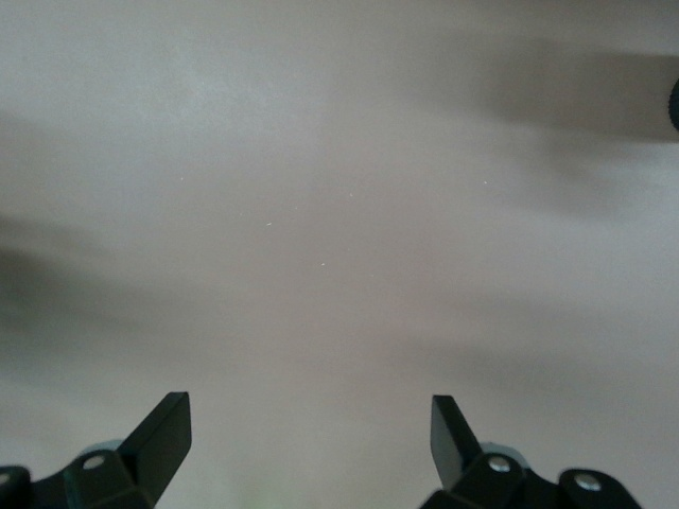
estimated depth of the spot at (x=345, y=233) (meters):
0.546
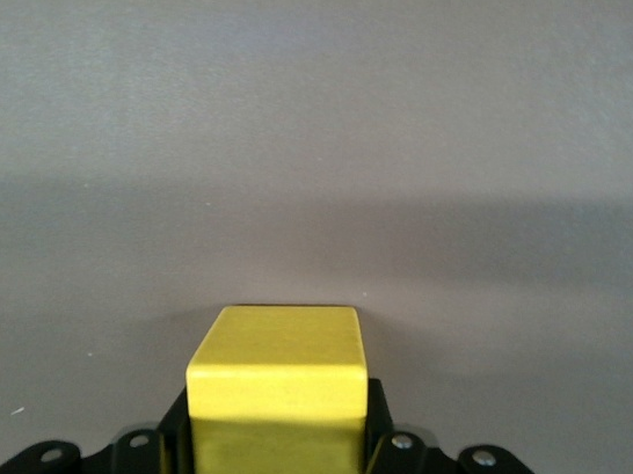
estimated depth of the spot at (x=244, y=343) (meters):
0.139
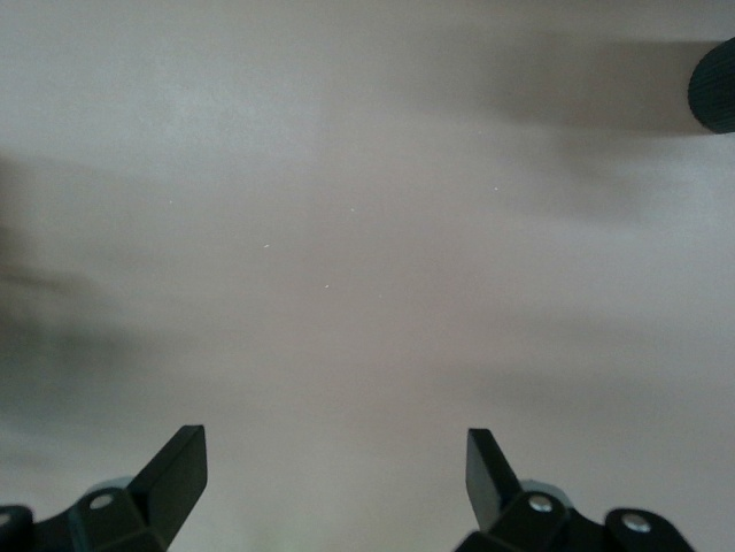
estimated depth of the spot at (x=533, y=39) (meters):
0.488
